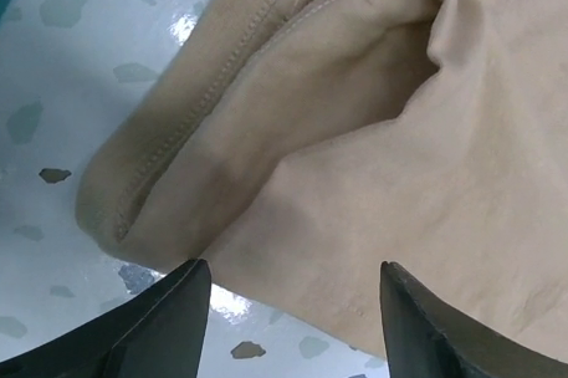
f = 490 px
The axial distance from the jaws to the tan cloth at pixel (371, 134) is 0.047 meters.
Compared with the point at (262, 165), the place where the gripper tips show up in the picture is lower.
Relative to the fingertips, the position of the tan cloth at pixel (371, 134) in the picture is higher.
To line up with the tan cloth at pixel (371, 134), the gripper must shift right.
